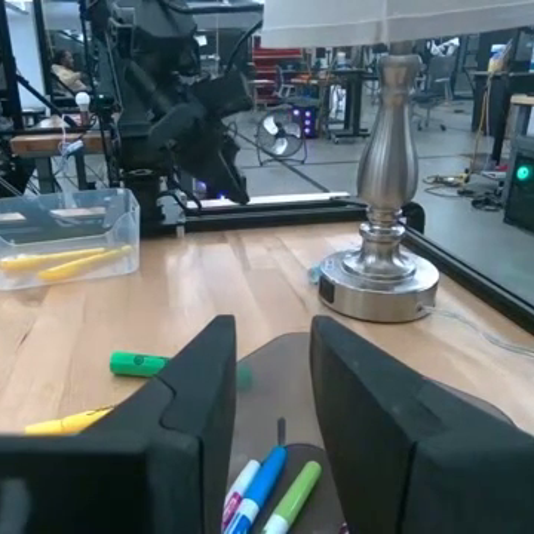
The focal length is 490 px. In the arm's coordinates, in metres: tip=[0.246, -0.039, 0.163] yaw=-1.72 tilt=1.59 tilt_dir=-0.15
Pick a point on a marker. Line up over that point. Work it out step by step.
Marker: pixel (285, 512)
Going straight down, the gripper lands: below the picture
Offset right in the picture ≈ 0.021 m
Offset up in the picture ≈ 0.112 m
Picture right, in the arm's axes = (cos(yaw), sin(yaw)) = (cos(-1.72), sin(-1.72)) = (-0.149, -0.989)
Picture up, in the arm's axes = (-sin(yaw), cos(yaw)) = (0.989, -0.149)
Move = offset right × picture right + offset up × picture up = 0.021 × (-0.149, -0.989) + 0.112 × (0.989, -0.149) = (0.108, -0.037) m
New position = tip + move = (0.246, -0.039) + (0.108, -0.037) = (0.354, -0.076) m
Distance to move = √(0.108² + (-0.037)²) = 0.114 m
Lined up before the move (within 0.02 m)? 0.114 ≥ 0.02, so no
